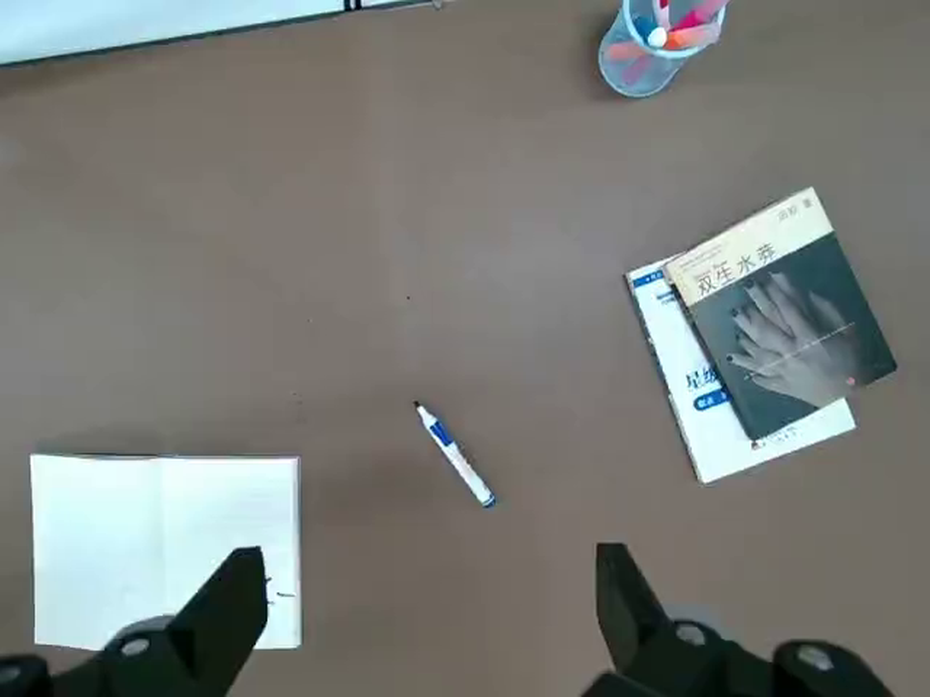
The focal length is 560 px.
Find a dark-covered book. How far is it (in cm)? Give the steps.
Location: (770, 291)
Edges: (737, 226), (826, 404)
Size in the image = √((826 − 737)² + (404 − 226)²) = 199 px
Real size ≈ 20.8 cm
Depth = focal length × real size / size in the image = 560 × 20.8 / 199 = 58.5 cm
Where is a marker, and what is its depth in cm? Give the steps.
Location: (430, 421)
Edges: (415, 400), (491, 505)
Size in the image = √((491 − 415)² + (505 − 400)²) = 130 px
Real size ≈ 13.7 cm
Depth = focal length × real size / size in the image = 560 × 13.7 / 130 = 59.0 cm
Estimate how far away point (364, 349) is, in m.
0.602
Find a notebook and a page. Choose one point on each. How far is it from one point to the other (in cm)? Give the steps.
Notebook: pixel (131, 530), depth ≈ 60.2 cm
Page: pixel (98, 548), depth ≈ 60.4 cm
Difference in the image plane ≈ 4.2 cm
Depth difference = 60.4 − 60.2 = 0.2 cm
Straight-line distance = √(difference in the image plane² + depth difference²) = √(4.2² + 0.2²) = 4.2 cm
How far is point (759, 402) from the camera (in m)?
0.584
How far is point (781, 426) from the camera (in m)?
0.586
